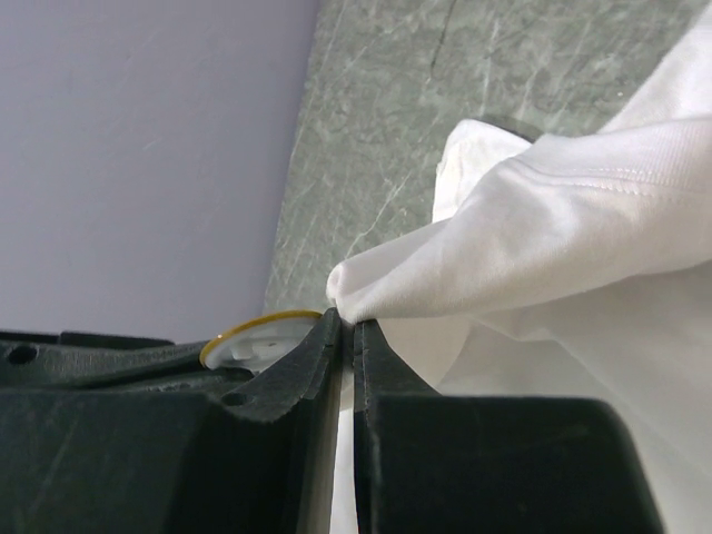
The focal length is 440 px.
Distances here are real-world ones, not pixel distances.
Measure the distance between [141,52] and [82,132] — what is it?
117 millimetres

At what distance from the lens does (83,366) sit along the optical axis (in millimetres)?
152

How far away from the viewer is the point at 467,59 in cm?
26.9

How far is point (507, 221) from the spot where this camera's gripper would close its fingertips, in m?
0.072

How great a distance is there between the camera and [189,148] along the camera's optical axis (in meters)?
0.562

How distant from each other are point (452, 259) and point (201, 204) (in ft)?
1.712

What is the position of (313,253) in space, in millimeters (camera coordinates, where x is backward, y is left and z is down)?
(-493, 58, -13)

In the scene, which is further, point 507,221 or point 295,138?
point 295,138

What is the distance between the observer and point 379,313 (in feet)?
0.459

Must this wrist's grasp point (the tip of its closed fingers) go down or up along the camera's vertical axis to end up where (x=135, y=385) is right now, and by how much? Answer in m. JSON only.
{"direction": "down", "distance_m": 0.023}

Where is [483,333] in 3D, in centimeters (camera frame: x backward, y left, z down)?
(-24.7, -6.7, 3.9)

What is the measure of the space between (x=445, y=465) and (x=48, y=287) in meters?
0.700

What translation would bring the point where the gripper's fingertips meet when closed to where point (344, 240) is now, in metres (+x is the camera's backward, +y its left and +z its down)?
(-0.272, 0.014, -0.041)

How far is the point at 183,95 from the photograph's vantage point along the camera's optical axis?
0.530 m

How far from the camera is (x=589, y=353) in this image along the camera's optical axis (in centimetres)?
18.2

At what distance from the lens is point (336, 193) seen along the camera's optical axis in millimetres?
442

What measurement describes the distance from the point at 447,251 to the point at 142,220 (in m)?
0.541

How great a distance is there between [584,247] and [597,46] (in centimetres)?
10.1

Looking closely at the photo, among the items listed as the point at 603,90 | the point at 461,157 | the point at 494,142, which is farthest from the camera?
the point at 461,157

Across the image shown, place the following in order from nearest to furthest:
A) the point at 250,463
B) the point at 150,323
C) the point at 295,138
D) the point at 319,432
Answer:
1. the point at 250,463
2. the point at 319,432
3. the point at 295,138
4. the point at 150,323

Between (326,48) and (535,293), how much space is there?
1.385 feet

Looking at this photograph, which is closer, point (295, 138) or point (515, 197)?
point (515, 197)

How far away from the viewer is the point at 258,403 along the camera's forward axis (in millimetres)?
71

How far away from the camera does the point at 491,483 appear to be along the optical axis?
0.098 feet

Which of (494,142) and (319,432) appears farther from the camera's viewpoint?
(494,142)

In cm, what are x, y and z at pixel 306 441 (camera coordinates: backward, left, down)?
(-6.0, 0.8, 2.4)

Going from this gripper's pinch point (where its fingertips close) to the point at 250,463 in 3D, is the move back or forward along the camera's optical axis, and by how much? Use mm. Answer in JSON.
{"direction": "back", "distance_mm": 104}
